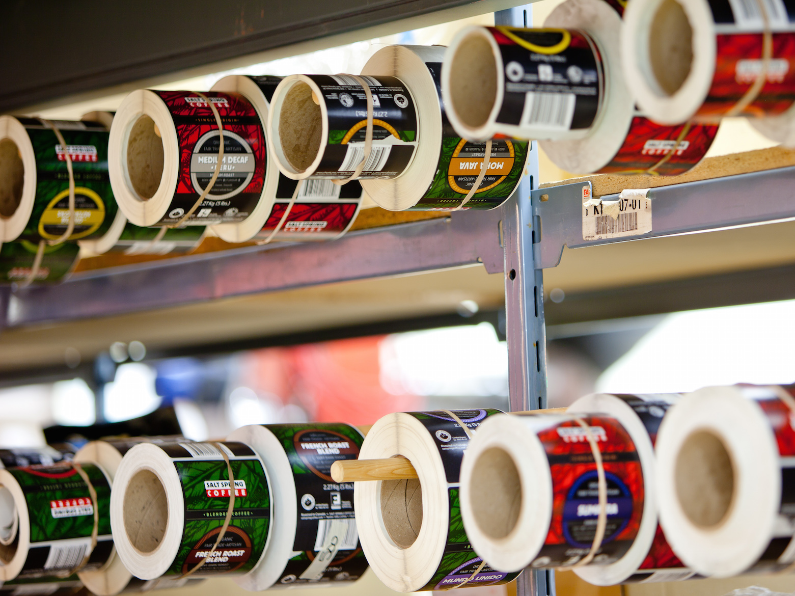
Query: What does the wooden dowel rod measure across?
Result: 2 cm.
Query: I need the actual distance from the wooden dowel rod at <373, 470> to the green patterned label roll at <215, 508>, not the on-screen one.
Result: 23 cm.
